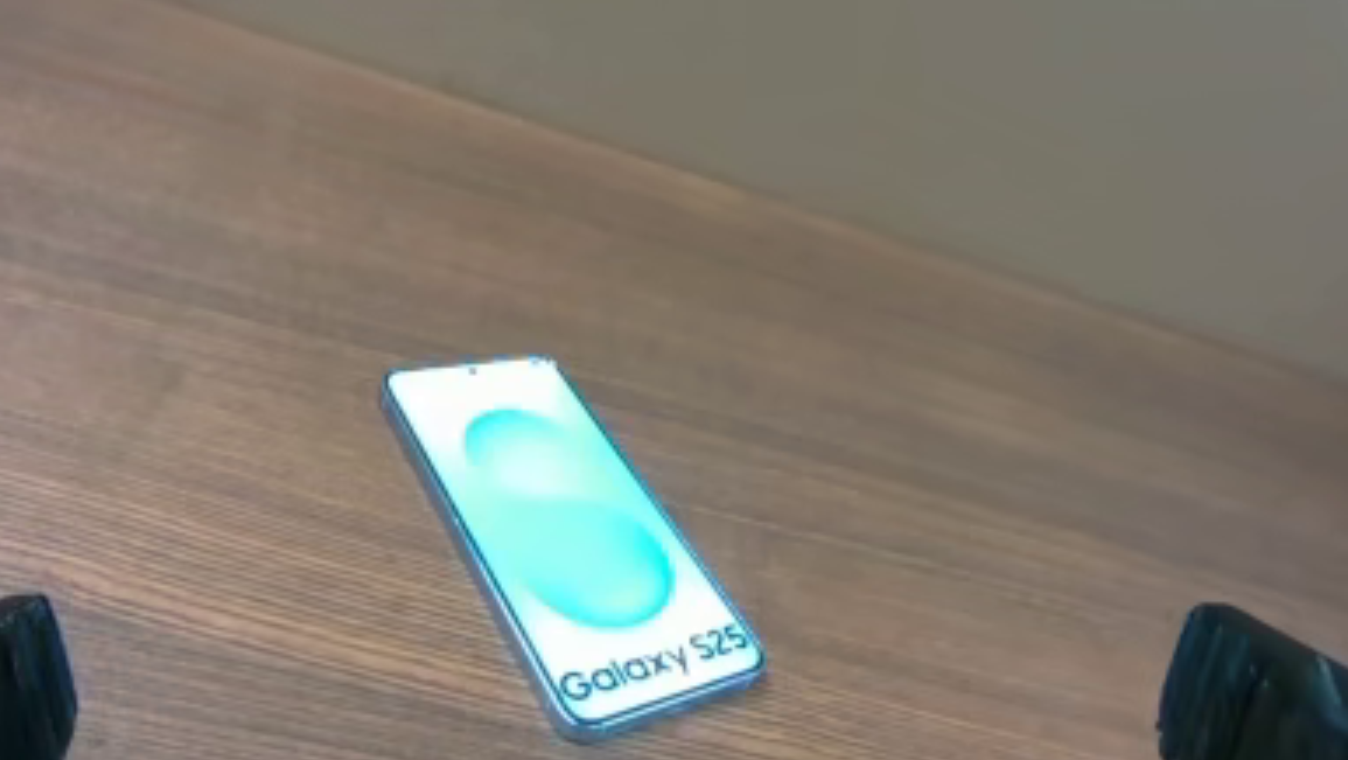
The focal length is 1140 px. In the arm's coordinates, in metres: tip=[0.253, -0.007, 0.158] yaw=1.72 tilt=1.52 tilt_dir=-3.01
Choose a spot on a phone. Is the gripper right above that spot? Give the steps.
Phone: pixel (628, 635)
Going straight down, the gripper lands: below the image
Gap right in the image ≈ 0.057 m
Gap up in the image ≈ 0.165 m
Image right, in the arm's axes = (cos(yaw), sin(yaw)) = (cos(1.72), sin(1.72)) = (-0.149, 0.989)
Image up, in the arm's axes = (-sin(yaw), cos(yaw)) = (-0.989, -0.149)
Move = gap right × image right + gap up × image up = 0.057 × (-0.149, 0.989) + 0.165 × (-0.989, -0.149) = (-0.172, 0.032) m
New position = tip + move = (0.253, -0.007) + (-0.172, 0.032) = (0.081, 0.025) m
Length of the move = √((-0.172)² + 0.032²) = 0.175 m
Lined up (within 0.02 m)? 0.175 ≥ 0.02, so no
